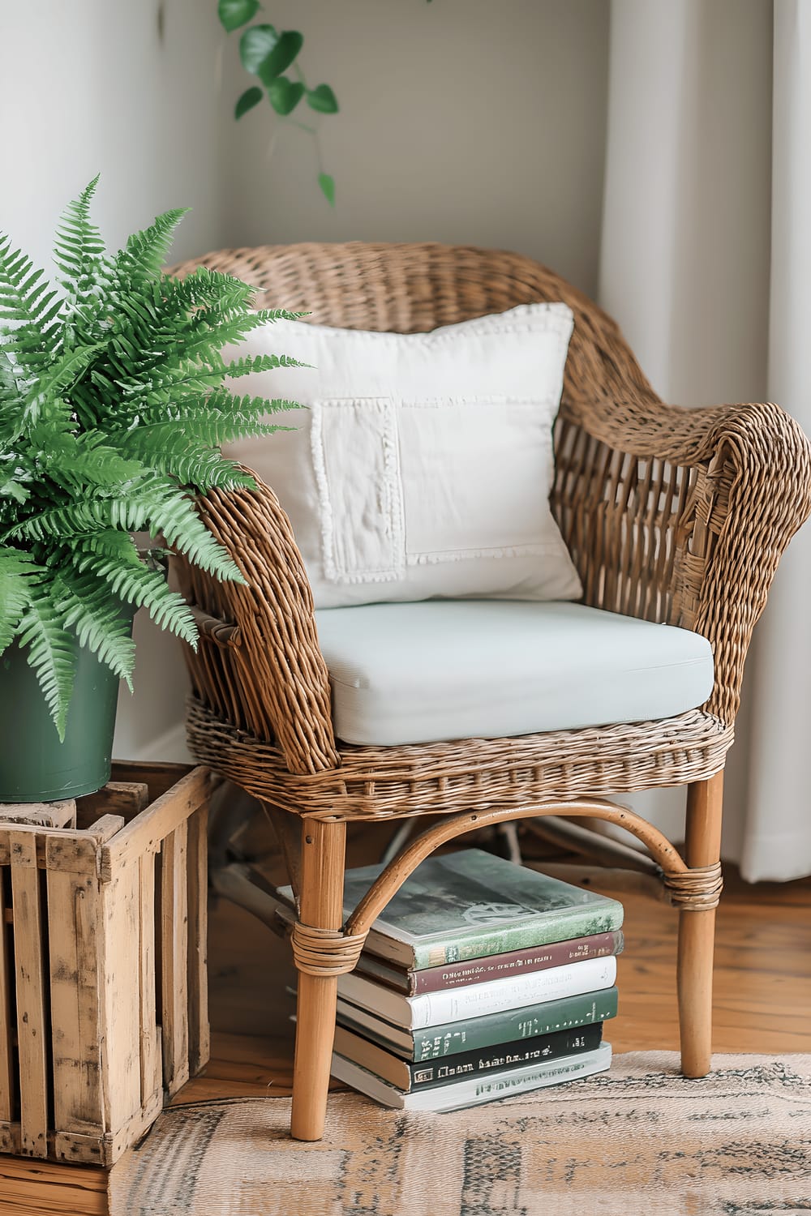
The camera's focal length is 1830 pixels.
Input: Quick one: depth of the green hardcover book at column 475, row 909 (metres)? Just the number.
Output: 1.90
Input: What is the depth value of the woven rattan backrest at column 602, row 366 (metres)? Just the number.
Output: 2.23
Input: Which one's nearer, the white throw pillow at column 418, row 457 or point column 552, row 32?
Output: white throw pillow at column 418, row 457
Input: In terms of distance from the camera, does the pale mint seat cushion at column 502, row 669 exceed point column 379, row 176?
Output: No.
